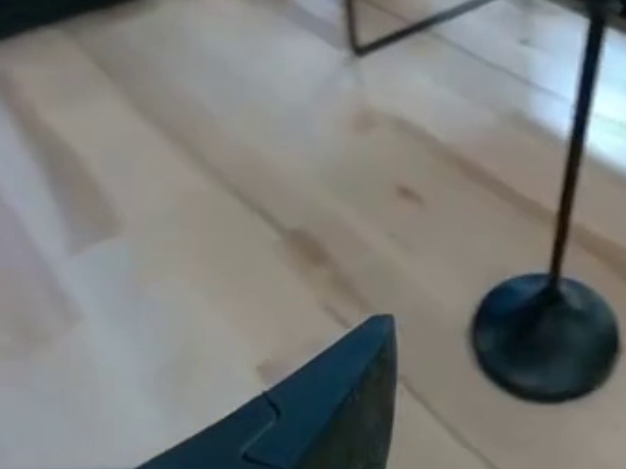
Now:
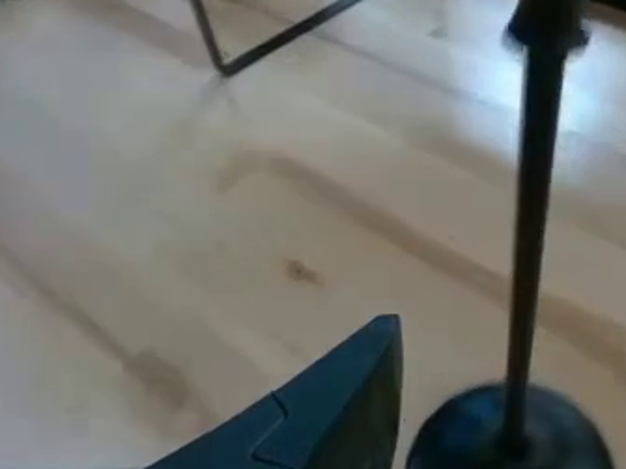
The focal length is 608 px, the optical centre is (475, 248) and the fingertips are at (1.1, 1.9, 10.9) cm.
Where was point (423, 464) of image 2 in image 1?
[482, 321]
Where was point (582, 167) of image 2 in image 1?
out of view
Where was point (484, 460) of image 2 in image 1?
[529, 306]
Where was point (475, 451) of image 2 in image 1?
[523, 306]
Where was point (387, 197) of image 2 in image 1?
[477, 153]
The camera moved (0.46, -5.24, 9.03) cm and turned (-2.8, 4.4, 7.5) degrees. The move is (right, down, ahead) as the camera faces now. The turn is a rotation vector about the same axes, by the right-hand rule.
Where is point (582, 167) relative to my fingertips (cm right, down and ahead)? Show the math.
Match in image 1: out of view, so can't triangulate
Depth ≈ 30.3 cm
Right of the camera = (x − centre x) × depth / focal length = (582 − 475) × 30.3 / 608 = 5.3 cm
Down from the camera = (y − centre y) × depth / focal length = (167 − 248) × 30.3 / 608 = -4.0 cm
Offset = (right, down, depth) − fingertips = (5.3, -4.0, 30.3) − (1.1, 1.9, 10.9) = (4.2, -5.9, 19.4) cm
If I closed now, would that point be between the fingertips? no
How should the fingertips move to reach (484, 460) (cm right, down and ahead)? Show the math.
Match in image 1: (529, 306)
Lens distortion: small
Without the rotation = (529, 306) rotated by (2.8, -4.4, -7.5) degrees = (487, 272)
Disparity in y = 272 − 460 = -188 px
Pixels from centre = 272 − 248 = 24 px
Depth = (focal length × move down − pixels from centre × move ahead) / disparity = (608 × (-5.24) − 24 × 9.03) / (-188) = (-3185.92 − 216.72) / (-188) = -3402.64 / (-188) = 18.1 cm
Right of the camera = (x − centre x) × depth / focal length = (484 − 475) × 18.1 / 608 = 0.3 cm
Down from the camera = (y − centre y) × depth / focal length = (460 − 248) × 18.1 / 608 = 6.3 cm
Offset = (right, down, depth) − fingertips = (0.3, 6.3, 18.1) − (1.1, 1.9, 10.9) = (-0.8, 4.4, 7.2) cm
If I closed now, would that point be between the fingertips? no
